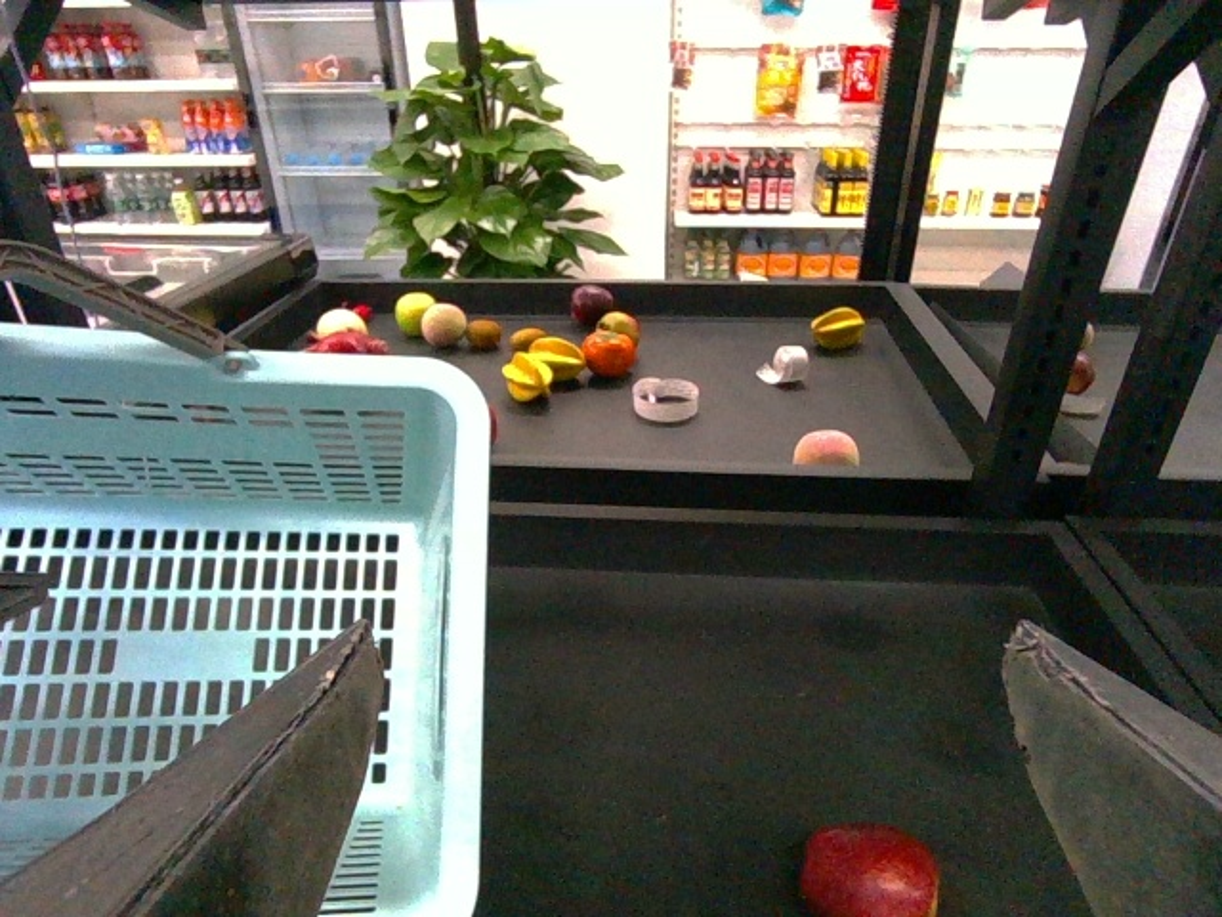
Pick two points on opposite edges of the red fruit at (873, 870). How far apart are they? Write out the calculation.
Actual span ≈ 8.6 cm
Endpoints: (800, 870), (938, 870)
Span in the image = 938 - 800 = 138 px
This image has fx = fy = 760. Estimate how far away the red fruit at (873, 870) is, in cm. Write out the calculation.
Depth = focal length × actual span / span in the image = 760 × 8.6 / 138 = 47.4 cm
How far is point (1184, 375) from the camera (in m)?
0.74
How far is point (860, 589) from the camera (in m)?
0.78
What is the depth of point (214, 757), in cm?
7.3
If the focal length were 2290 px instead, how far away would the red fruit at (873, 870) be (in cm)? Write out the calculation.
Depth = focal length × actual span / span in the image = 2290 × 8.6 / 138 = 142.7 cm
